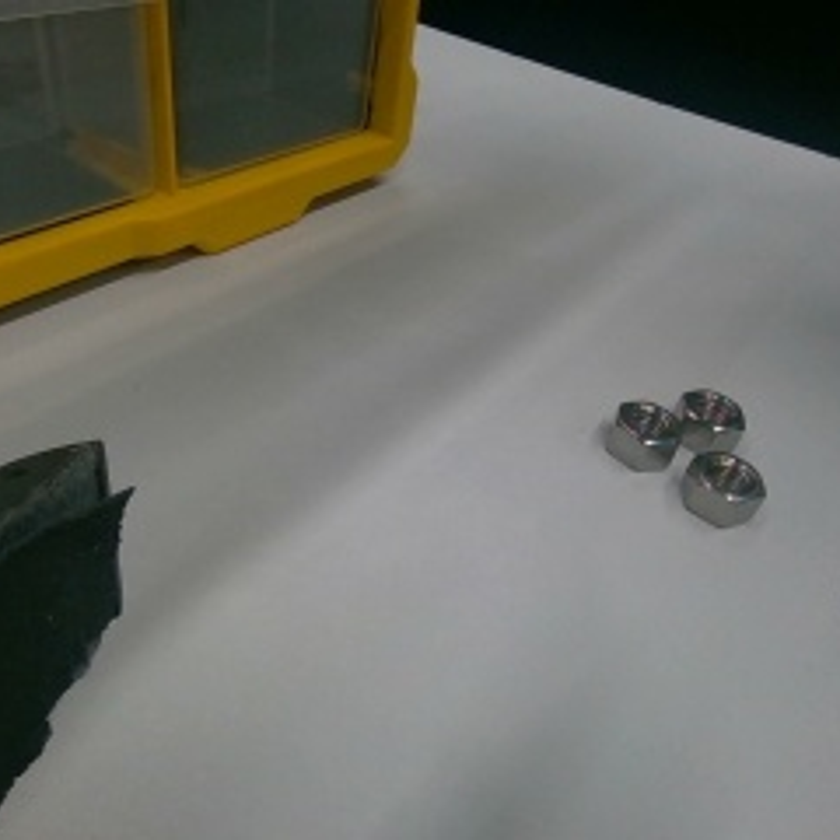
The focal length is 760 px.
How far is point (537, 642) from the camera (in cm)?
19.0
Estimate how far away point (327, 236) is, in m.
0.330
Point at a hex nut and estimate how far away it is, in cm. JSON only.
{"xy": [712, 418], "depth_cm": 24.8}
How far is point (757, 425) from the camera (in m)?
0.274
